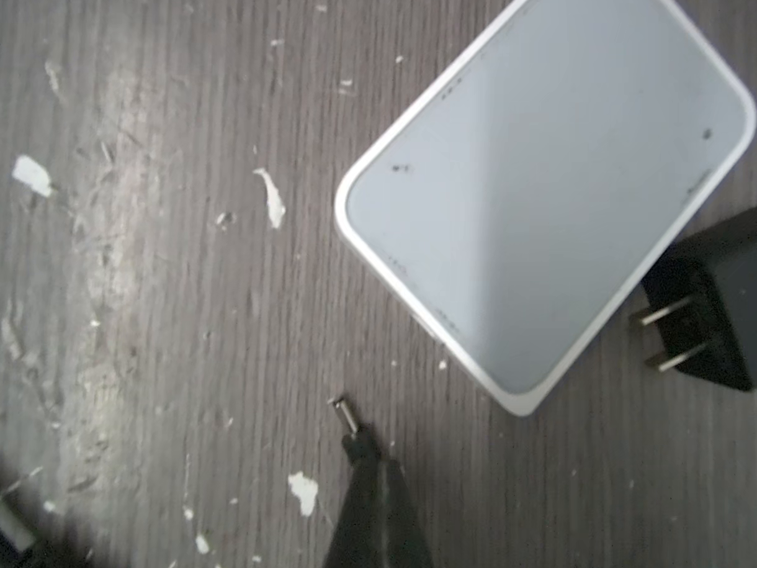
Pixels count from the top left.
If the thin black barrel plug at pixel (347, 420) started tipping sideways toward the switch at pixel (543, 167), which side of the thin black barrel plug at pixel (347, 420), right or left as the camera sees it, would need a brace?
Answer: right
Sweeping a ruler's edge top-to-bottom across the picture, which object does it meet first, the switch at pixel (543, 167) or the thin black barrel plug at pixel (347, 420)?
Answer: the switch
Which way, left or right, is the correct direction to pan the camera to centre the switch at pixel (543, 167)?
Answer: right
